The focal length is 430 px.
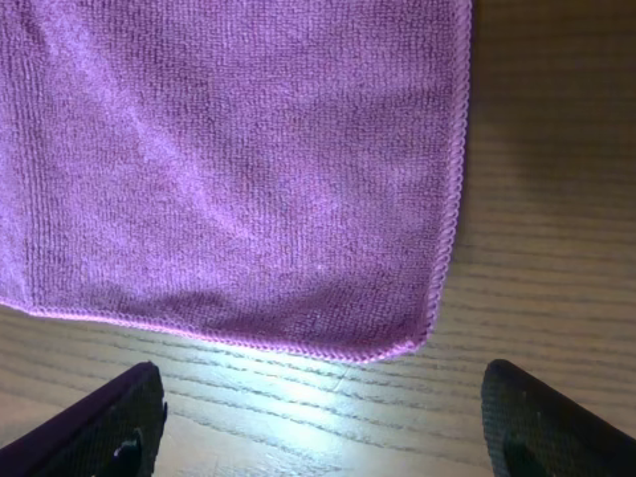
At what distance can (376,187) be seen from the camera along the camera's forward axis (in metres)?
0.143

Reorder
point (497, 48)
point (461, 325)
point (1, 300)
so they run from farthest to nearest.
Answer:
point (1, 300)
point (461, 325)
point (497, 48)

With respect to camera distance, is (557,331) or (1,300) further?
(1,300)

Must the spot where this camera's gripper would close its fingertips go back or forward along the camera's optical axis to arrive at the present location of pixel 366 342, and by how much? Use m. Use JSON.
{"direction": "forward", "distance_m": 0.039}

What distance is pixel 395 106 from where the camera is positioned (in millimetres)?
135

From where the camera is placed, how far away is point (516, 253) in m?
0.142

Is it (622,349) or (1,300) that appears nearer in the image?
(622,349)

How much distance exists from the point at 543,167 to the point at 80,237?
0.569ft

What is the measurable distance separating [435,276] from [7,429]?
22.8 centimetres

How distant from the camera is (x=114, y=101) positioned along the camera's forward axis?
0.155m

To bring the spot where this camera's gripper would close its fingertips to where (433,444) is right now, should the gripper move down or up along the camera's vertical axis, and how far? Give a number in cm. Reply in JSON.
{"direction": "down", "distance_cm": 4.5}

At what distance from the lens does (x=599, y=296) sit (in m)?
0.139

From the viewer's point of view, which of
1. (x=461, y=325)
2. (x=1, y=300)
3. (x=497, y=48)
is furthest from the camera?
(x=1, y=300)

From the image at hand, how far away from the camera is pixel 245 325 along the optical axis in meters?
0.159

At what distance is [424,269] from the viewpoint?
13.6 cm

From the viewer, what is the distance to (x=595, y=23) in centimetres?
12.1

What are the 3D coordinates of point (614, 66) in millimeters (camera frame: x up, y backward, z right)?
(50, -123, 85)

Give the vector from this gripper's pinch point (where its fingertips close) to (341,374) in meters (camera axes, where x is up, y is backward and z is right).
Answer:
(-0.019, -0.073, 0.010)

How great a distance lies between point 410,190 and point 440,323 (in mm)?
50

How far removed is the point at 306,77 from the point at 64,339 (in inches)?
6.20

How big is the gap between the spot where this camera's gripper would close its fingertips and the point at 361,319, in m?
0.047

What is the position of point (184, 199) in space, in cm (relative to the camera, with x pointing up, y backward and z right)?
(1.4, -15.9, -4.9)

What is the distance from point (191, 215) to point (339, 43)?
0.080m

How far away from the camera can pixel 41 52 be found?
0.157 meters

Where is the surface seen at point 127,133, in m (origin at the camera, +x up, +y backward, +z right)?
(0.039, -0.158, -0.070)

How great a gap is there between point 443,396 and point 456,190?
0.079m
